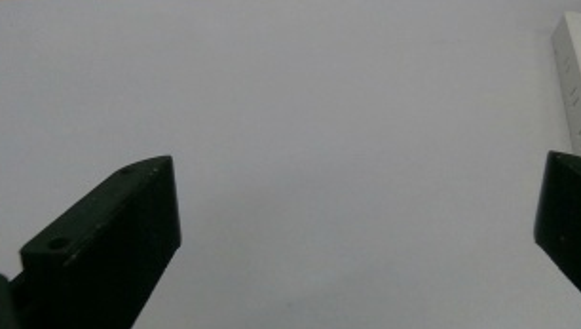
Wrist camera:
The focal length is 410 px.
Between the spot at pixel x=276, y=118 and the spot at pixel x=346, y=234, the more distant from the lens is the spot at pixel x=276, y=118.
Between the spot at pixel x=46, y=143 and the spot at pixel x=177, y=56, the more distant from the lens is the spot at pixel x=177, y=56.
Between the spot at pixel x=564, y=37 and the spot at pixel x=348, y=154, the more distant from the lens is the spot at pixel x=564, y=37.
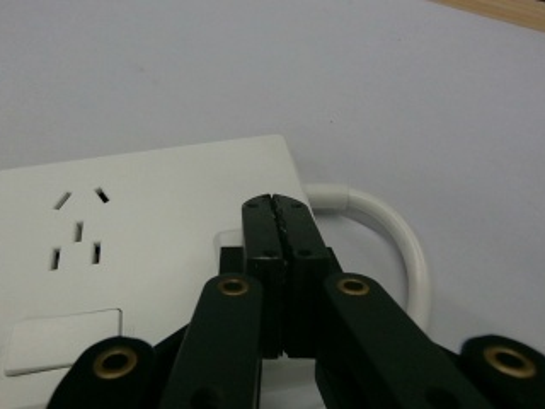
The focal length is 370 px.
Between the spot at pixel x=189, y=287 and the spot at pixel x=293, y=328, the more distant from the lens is the spot at pixel x=189, y=287.
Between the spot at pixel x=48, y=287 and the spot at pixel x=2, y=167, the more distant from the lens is the spot at pixel x=2, y=167.
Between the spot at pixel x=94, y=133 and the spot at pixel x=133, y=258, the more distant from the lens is the spot at pixel x=94, y=133.
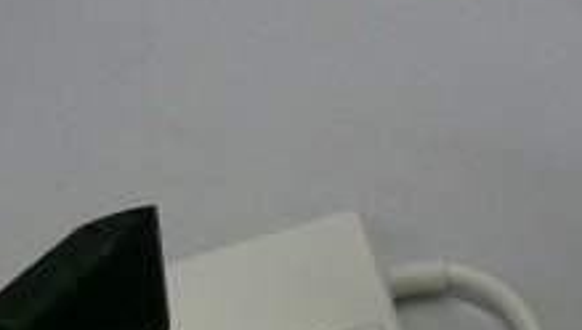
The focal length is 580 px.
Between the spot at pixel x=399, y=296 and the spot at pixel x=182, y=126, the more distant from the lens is the spot at pixel x=182, y=126.
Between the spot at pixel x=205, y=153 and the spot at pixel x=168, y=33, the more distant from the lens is the spot at pixel x=168, y=33.
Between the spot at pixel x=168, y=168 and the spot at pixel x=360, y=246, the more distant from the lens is the spot at pixel x=168, y=168.
